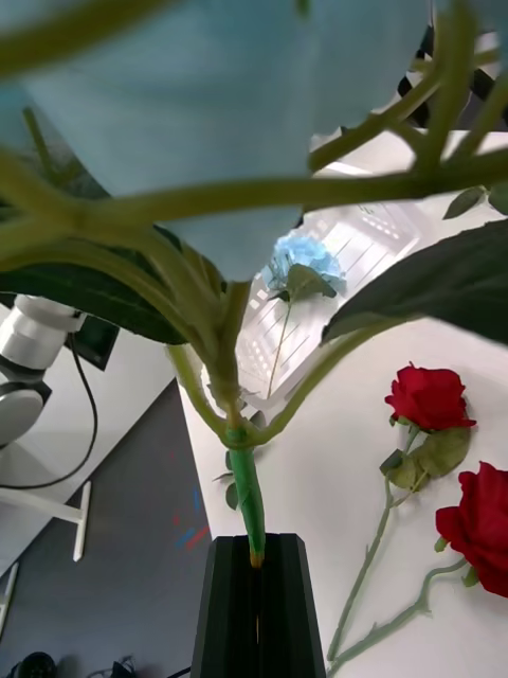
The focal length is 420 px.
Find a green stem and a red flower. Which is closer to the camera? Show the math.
Green stem: at (422, 604), depth: about 37.0 cm
Red flower: at (425, 398), depth: about 40.8 cm
Comparison: 37.0 < 40.8
Closer: green stem
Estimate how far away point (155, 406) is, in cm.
278.0
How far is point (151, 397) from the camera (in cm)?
277.6
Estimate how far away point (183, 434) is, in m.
2.301
